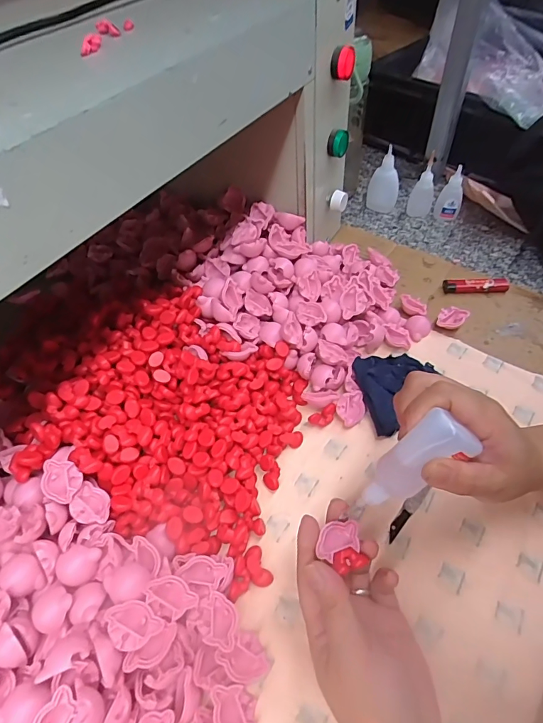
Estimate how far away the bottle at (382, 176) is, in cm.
61.4
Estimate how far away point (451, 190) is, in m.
0.58
